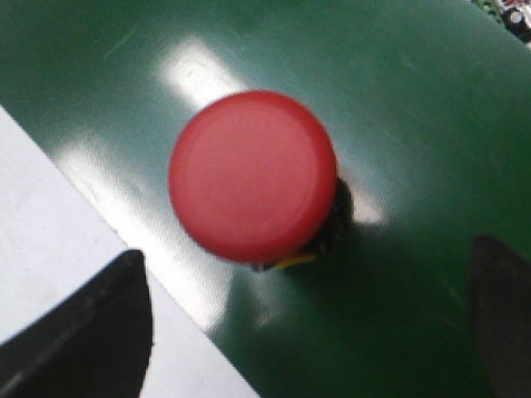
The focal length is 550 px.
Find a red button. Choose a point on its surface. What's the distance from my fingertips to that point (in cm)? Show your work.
Where the fingertips would meet: at (316, 286), depth: about 11.7 cm
Red button: at (253, 177), depth: about 11.3 cm
Ahead = object depth - fingertip depth = 11.3 - 11.7 = -0.4 cm
Right of the fingertips: about -1.3 cm
Down from the fingertips: about -2.3 cm
Distance = sqrt(ahead^2 + right^2 + down^2) = sqrt((-0.4)^2 + (-1.3)^2 + (-2.3)^2) = 2.7 cm
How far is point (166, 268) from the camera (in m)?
0.195
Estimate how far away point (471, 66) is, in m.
0.196
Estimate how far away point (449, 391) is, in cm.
17.7
